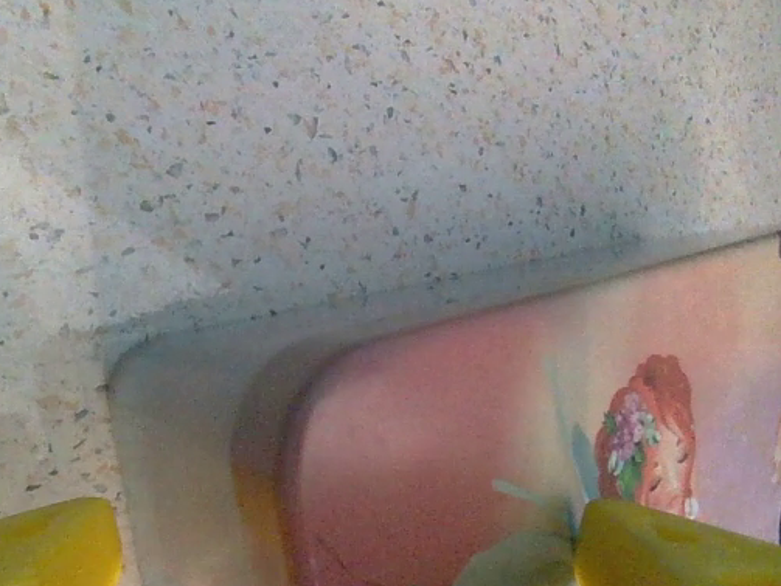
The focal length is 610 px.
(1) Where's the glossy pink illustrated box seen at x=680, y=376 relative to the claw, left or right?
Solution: From what I can see, right.
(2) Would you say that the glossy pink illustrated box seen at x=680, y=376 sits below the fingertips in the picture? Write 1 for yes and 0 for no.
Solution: 0.
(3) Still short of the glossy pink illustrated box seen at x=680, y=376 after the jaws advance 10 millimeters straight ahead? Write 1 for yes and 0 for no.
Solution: 1
